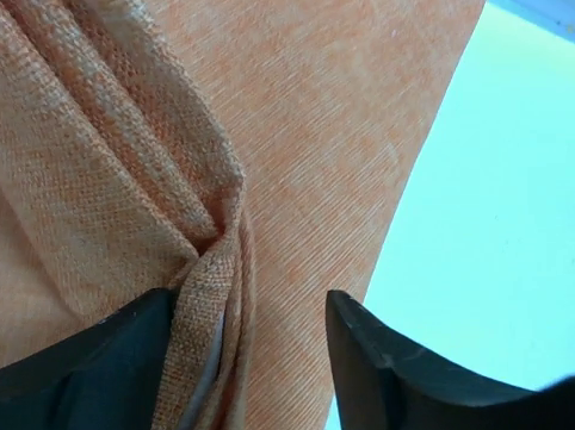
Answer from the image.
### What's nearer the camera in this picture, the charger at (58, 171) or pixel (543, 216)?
Not in view

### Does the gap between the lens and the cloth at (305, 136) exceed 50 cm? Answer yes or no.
No

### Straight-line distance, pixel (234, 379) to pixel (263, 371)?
About 1.9 cm

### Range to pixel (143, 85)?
About 14.2 cm

